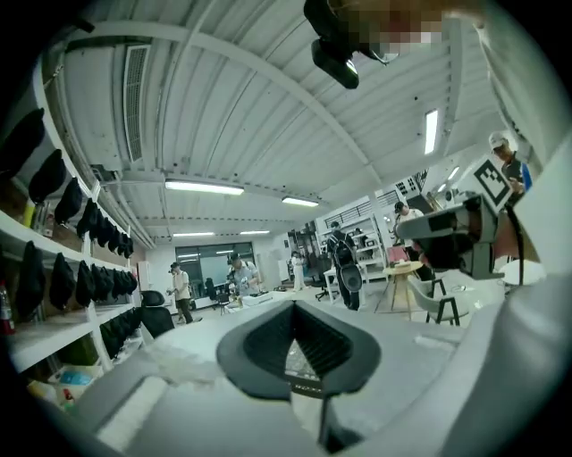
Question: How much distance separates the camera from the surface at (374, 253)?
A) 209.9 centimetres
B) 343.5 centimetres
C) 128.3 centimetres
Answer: B

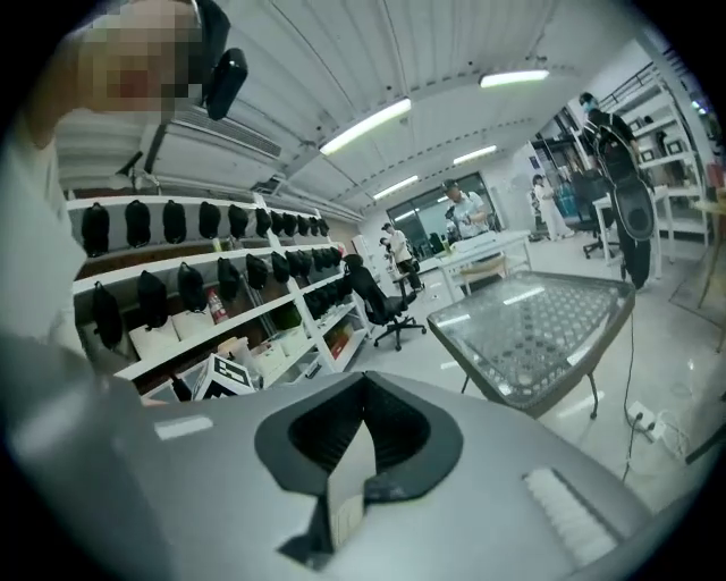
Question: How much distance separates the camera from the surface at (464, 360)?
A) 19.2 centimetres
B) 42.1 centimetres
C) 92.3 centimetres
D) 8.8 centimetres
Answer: B

